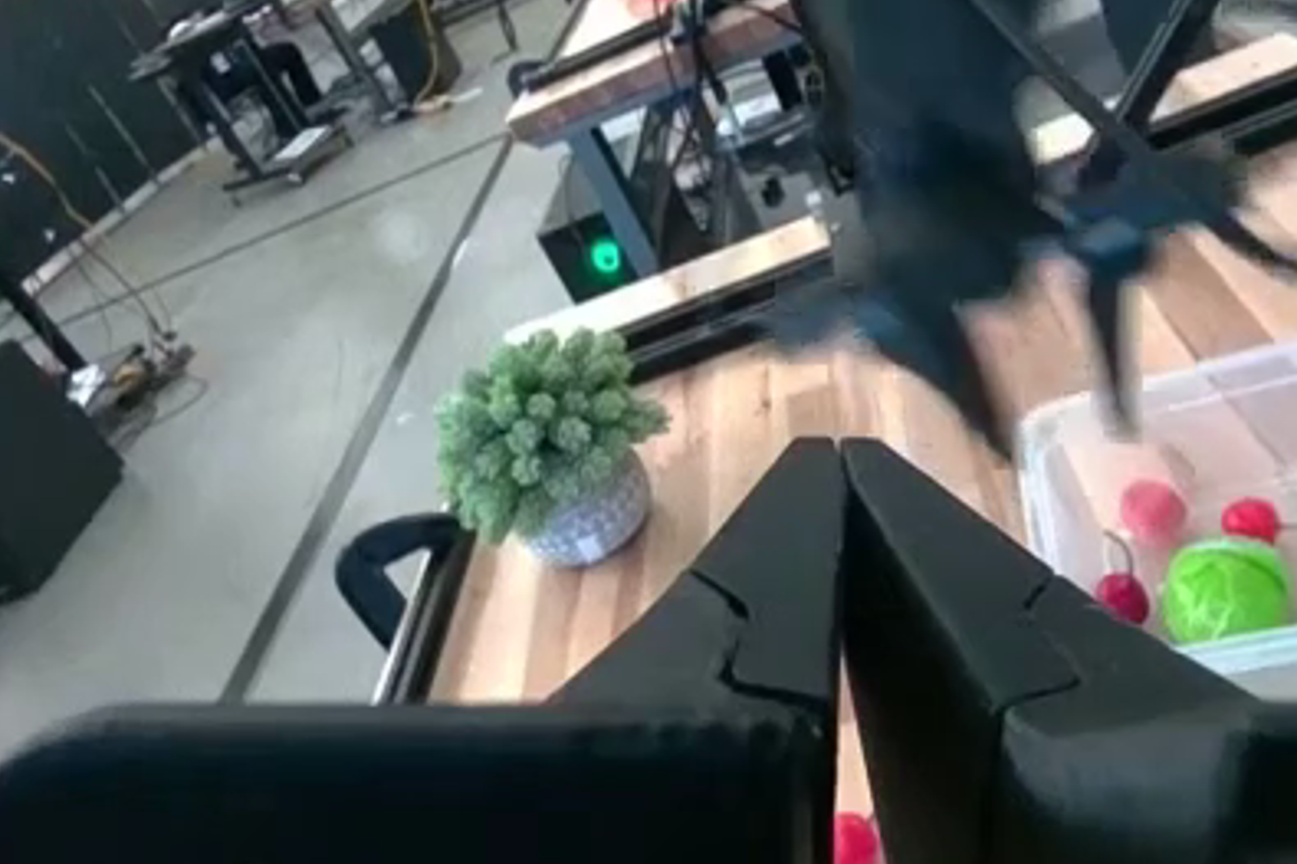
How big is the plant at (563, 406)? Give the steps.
Actual size ≈ 13.1 cm
Edges: (448, 491), (628, 360)
Size in the image = sqrt((628 - 448)^2 + (491 - 360)^2) = 223 px
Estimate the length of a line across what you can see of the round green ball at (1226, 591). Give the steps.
Actual size ≈ 4.8 cm
Edges: (1164, 591), (1288, 591)
Size in the image = 1288 - 1164 = 124 px
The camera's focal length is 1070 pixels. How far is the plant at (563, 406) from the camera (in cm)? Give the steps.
Depth = focal length * actual size / size in the image = 1070 * 13.1 / 223 = 62.9 cm
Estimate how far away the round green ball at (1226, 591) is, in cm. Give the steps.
Depth = focal length * actual size / size in the image = 1070 * 4.8 / 124 = 41.4 cm
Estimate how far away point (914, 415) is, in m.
0.664
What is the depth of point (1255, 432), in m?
0.514
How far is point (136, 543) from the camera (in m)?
2.665
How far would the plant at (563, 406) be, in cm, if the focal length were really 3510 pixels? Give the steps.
Depth = focal length * actual size / size in the image = 3510 * 13.1 / 223 = 206.2 cm
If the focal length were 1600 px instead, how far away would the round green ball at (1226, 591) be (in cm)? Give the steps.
Depth = focal length * actual size / size in the image = 1600 * 4.8 / 124 = 61.9 cm
